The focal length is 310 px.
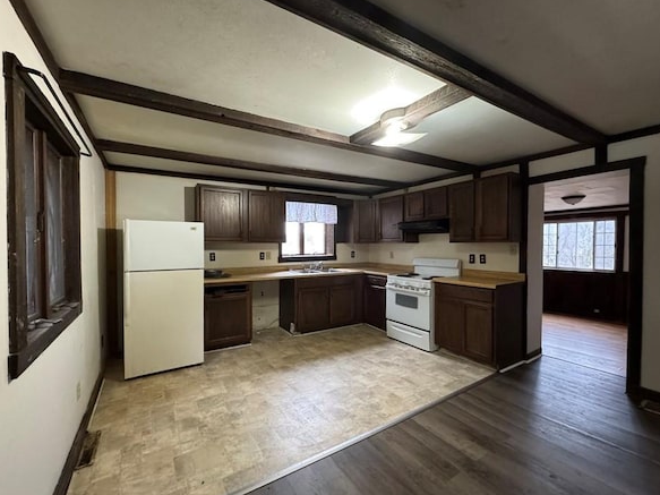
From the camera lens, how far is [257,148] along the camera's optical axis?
122 inches

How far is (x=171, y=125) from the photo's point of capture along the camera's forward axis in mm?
2511

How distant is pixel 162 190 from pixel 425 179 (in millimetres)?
3598

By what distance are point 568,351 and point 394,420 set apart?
286cm

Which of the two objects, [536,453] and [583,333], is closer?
[536,453]

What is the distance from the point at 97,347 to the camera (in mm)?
2871

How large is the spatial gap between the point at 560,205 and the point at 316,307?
5.00 metres

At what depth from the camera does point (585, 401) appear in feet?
8.38

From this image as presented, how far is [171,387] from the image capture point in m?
2.80

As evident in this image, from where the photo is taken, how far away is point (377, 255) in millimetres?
5670

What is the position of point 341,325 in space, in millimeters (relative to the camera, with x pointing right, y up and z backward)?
(174, -1190, -4659)

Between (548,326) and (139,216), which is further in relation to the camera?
(548,326)

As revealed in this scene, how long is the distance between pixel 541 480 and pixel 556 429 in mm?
634

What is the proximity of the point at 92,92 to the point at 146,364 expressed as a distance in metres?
2.41

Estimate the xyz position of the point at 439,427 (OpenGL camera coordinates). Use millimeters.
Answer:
(798, -1308, -2210)

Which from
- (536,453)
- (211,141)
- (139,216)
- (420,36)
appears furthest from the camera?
(139,216)

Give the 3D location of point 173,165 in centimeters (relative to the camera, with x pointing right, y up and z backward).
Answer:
(-188, 98, -373)

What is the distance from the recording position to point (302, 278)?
4.27m

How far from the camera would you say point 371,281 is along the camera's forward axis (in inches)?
187

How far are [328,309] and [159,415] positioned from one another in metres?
2.56

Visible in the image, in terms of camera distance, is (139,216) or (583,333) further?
(583,333)

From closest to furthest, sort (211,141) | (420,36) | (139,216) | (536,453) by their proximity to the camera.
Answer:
(420,36), (536,453), (211,141), (139,216)

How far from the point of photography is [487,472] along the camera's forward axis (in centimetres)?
178
